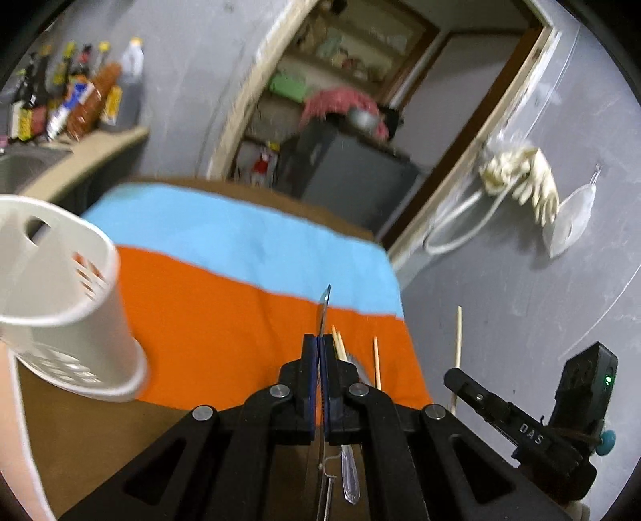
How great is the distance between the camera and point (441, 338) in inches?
31.01

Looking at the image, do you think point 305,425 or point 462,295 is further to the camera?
point 462,295

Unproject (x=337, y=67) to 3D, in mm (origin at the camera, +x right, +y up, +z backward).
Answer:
(155, 1546, -1306)

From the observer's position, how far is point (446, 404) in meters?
0.671

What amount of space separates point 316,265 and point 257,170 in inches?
53.16

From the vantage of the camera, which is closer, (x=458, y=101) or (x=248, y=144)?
(x=458, y=101)

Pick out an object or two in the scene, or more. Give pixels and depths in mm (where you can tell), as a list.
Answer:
- thin metal utensil [323,309]
- brown table [100,433]
- grey wall [521,281]: 548 mm
- white perforated utensil holder [56,297]

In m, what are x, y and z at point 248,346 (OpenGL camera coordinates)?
(-0.067, -0.066, -0.230)

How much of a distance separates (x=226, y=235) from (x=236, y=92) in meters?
0.438

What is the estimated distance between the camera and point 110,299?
7.6 cm

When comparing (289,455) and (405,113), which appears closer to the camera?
(289,455)

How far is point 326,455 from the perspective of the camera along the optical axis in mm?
182

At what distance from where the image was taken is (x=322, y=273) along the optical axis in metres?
0.355

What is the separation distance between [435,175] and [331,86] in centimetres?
131.2

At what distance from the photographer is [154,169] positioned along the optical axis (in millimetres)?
543

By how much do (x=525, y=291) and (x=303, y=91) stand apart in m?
1.692

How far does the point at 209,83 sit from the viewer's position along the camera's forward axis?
41.8 cm

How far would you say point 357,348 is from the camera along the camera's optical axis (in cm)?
30.1
